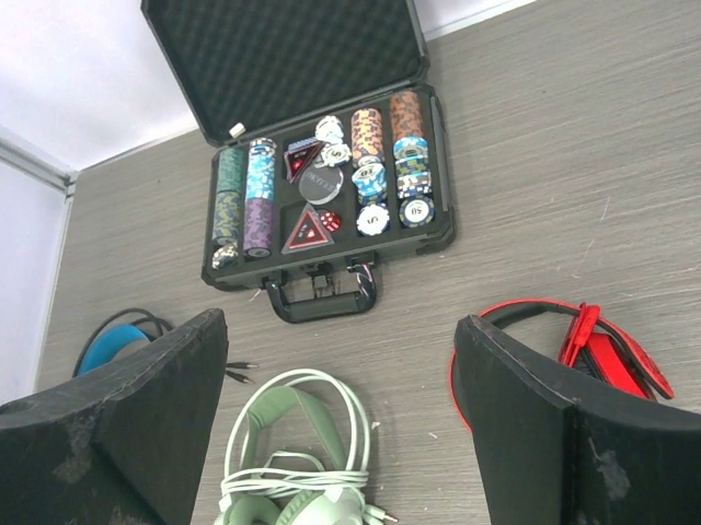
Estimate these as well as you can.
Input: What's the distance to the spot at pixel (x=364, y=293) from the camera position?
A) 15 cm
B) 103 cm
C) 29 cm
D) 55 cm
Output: D
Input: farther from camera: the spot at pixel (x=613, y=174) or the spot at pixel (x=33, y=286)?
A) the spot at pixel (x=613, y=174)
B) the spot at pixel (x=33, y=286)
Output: B
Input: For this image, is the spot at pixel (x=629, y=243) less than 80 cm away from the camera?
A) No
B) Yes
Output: B
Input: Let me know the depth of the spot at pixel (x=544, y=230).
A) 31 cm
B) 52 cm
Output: B
